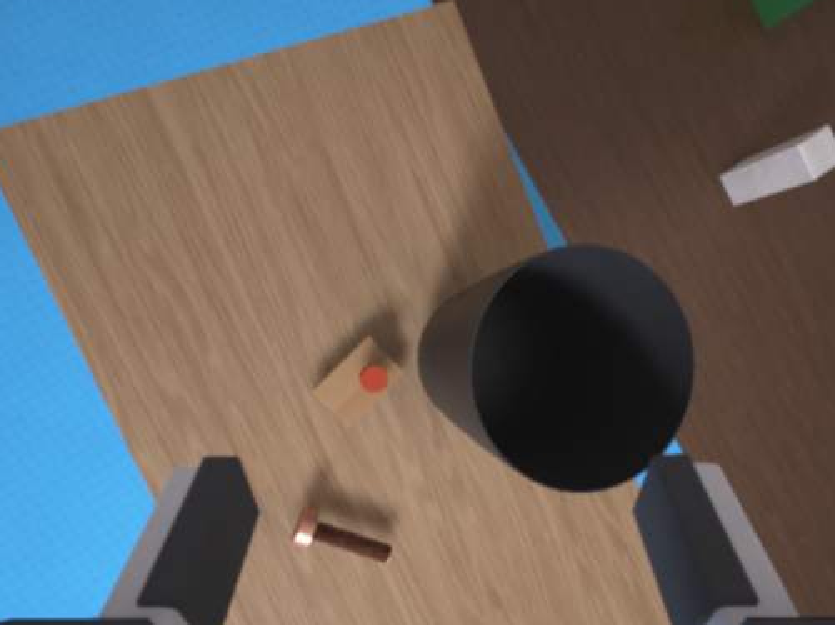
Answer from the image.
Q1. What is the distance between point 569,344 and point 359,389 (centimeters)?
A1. 17.9

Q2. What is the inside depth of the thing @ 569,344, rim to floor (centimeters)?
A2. 17.3

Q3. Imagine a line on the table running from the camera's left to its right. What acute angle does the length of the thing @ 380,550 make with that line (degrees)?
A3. 24

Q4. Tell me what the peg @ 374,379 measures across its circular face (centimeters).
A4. 2.1

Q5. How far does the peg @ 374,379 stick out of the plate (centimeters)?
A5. 1.9

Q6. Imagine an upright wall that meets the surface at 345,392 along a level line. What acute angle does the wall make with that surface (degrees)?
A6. 90

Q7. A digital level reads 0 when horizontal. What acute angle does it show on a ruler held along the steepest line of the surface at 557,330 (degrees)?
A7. 86

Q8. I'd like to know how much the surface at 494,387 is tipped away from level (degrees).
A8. 0

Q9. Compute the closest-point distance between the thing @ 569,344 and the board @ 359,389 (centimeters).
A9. 1.3

